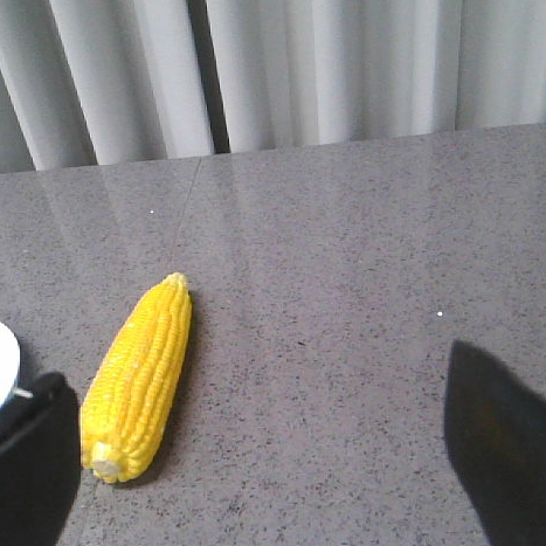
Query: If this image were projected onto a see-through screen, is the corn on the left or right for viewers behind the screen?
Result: right
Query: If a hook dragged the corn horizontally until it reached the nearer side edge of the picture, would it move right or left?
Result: left
